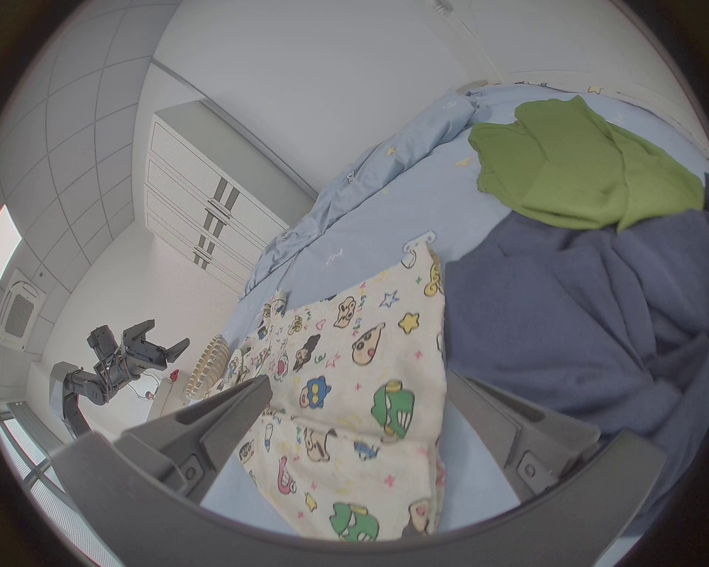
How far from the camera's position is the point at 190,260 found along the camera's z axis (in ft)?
6.341

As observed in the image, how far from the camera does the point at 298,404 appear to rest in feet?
0.717

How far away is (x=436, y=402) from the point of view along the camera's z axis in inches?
4.43

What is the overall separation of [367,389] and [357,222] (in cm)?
39.7

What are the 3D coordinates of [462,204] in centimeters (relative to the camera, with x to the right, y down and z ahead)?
(15.1, -11.0, 23.2)

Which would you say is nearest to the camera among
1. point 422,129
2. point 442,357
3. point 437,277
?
point 442,357

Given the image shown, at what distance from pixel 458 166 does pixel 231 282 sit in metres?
2.523

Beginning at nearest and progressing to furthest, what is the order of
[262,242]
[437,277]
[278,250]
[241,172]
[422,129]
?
[437,277] → [422,129] → [278,250] → [241,172] → [262,242]

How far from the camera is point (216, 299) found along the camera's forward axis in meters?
2.237

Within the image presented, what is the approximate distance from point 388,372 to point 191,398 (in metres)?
0.752

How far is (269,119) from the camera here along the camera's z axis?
46.14 inches

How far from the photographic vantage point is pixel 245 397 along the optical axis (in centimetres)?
6.7

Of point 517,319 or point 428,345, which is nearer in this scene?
point 517,319

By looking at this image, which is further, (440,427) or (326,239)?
(326,239)

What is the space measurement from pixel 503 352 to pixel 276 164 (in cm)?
192.3

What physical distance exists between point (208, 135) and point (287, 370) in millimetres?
1792

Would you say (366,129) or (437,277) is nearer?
(437,277)

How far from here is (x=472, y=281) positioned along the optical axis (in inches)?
5.95

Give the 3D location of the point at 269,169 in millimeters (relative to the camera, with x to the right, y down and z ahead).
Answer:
(-712, -966, 1401)

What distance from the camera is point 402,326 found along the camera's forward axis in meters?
0.184

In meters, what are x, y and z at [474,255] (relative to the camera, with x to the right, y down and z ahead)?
(0.118, -0.028, 0.167)

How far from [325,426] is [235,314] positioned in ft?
3.855
